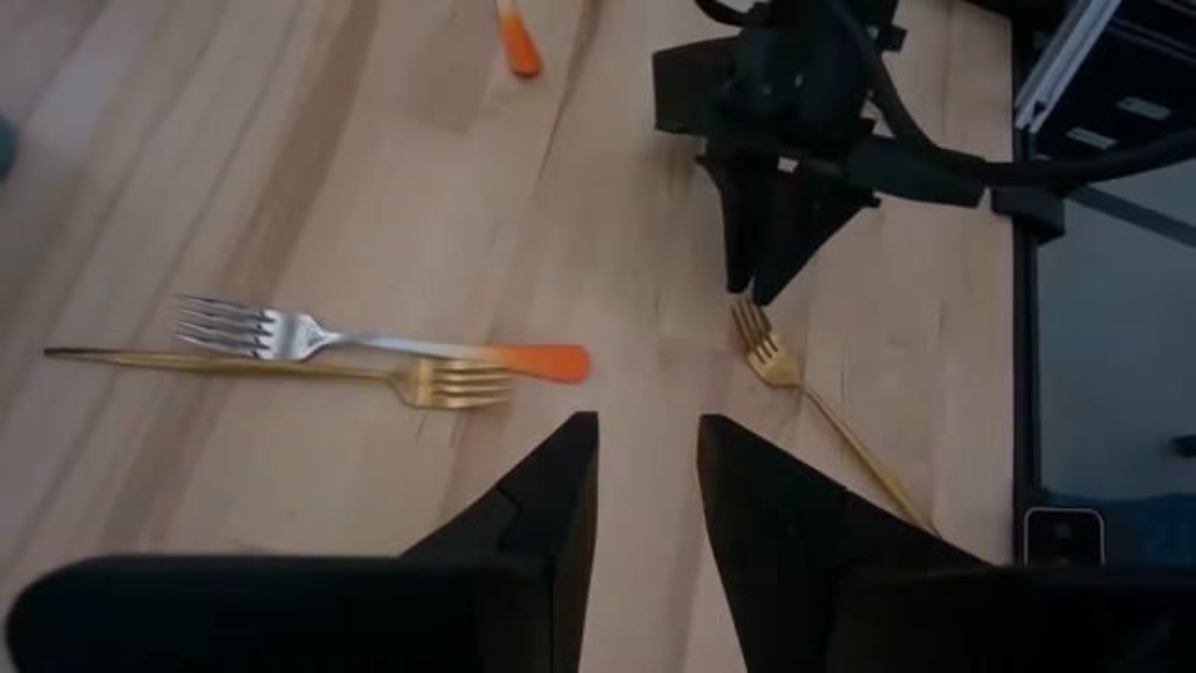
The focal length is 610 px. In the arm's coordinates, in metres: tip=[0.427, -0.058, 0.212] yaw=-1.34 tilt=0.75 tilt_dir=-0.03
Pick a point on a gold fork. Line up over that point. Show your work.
Gold fork: pixel (774, 365)
Going straight down, the gripper lands at: (527, 530)
Offset right in the picture ≈ 0.143 m
Offset up in the picture ≈ 0.096 m
Picture right, in the arm's axes = (cos(yaw), sin(yaw)) = (cos(-1.34), sin(-1.34)) = (0.229, -0.973)
Picture up, in the arm's axes = (-sin(yaw), cos(yaw)) = (0.973, 0.229)
Move = offset right · picture right + offset up · picture up = 0.143 · (0.229, -0.973) + 0.096 · (0.973, 0.229) = (0.126, -0.117) m
New position = tip + move = (0.427, -0.058) + (0.126, -0.117) = (0.553, -0.175) m
Length of the move = √(0.126² + (-0.117)²) = 0.172 m
Lined up before the move (within 0.02 m)? 0.172 ≥ 0.02, so no
